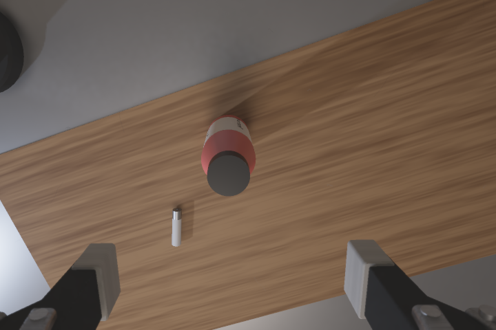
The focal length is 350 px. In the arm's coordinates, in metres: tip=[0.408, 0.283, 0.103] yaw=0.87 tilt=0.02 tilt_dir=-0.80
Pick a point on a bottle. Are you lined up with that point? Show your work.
Bottle: at (228, 155)
Going straight down, the gripper lands at: (229, 177)
Offset right in the image ≈ 0.000 m
Offset up in the image ≈ 0.016 m
Image right, in the arm's axes = (cos(yaw), sin(yaw)) = (cos(0.87), sin(0.87)) = (0.645, 0.764)
Image up, in the arm's axes = (-sin(yaw), cos(yaw)) = (-0.764, 0.645)
Move = offset right × image right + offset up × image up = 0.000 × (0.645, 0.764) + 0.016 × (-0.764, 0.645) = (-0.012, 0.010) m
New position = tip + move = (0.408, 0.283) + (-0.012, 0.010) = (0.396, 0.293) m
Distance to move = √((-0.012)² + 0.010²) = 0.016 m
Lined up (within 0.02 m)? 0.016 < 0.02, so yes
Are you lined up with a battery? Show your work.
Battery: at (176, 226)
Going straight down, the gripper lands at: (229, 177)
Offset right in the image ≈ -0.060 m
Offset up in the image ≈ -0.099 m
Image right, in the arm's axes = (cos(yaw), sin(yaw)) = (cos(0.87), sin(0.87)) = (0.645, 0.764)
Image up, in the arm's axes = (-sin(yaw), cos(yaw)) = (-0.764, 0.645)
Move = offset right × image right + offset up × image up = -0.060 × (0.645, 0.764) + (-0.099) × (-0.764, 0.645) = (0.037, -0.110) m
New position = tip + move = (0.408, 0.283) + (0.037, -0.110) = (0.445, 0.173) m
Distance to move = √(0.037² + (-0.110)²) = 0.116 m
Lined up (within 0.02 m)? 0.116 ≥ 0.02, so no
